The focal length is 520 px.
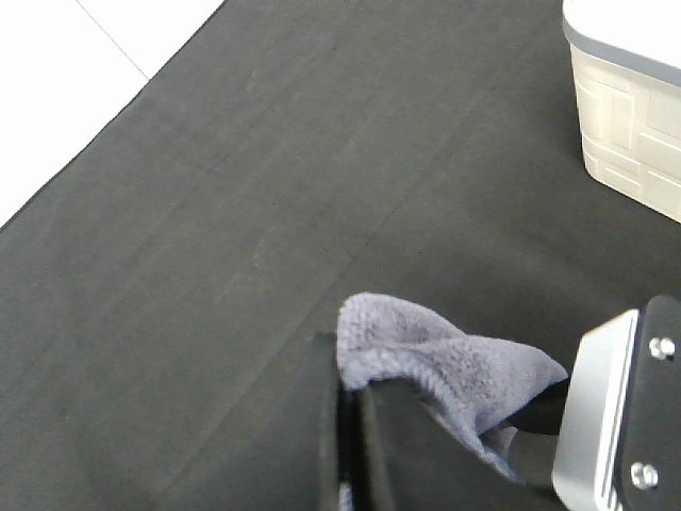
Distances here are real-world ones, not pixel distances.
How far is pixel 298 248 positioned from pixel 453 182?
0.659ft

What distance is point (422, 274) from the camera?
0.57 metres

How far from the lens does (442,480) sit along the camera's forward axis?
64 mm

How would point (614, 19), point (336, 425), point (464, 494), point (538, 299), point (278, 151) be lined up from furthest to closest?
point (278, 151)
point (538, 299)
point (614, 19)
point (336, 425)
point (464, 494)

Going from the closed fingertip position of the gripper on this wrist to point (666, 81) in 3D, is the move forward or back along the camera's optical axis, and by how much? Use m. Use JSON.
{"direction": "forward", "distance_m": 0.234}

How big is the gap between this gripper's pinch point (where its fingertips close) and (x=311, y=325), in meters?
0.47

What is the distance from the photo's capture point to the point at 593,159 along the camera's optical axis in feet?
1.66

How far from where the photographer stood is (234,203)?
0.72m

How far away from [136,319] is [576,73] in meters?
0.58

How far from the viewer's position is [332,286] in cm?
60.0

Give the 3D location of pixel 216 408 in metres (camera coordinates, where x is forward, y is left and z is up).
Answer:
(0.587, 0.135, -0.195)

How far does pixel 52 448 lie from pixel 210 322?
24.6cm

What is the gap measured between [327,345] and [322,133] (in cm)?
62.7

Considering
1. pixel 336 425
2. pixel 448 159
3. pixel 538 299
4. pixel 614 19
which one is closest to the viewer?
pixel 336 425

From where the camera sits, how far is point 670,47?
0.34 metres

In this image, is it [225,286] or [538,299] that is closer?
[538,299]

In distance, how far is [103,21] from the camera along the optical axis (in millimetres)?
802

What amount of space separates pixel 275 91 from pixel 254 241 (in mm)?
254

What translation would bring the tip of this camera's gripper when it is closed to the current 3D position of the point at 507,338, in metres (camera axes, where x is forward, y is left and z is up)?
(0.382, -0.161, -0.069)

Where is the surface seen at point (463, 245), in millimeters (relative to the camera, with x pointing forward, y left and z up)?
(563, -134, -14)

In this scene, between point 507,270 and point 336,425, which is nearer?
point 336,425

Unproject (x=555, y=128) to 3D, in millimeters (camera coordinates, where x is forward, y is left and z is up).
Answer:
(583, -240, 115)

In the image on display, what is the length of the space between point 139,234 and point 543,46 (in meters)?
0.59

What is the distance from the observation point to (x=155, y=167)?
0.82m

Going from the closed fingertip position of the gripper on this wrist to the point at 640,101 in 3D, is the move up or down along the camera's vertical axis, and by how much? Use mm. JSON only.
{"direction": "up", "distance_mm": 129}

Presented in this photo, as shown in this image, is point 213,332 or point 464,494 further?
point 213,332

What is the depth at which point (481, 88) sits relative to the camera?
64.8 centimetres
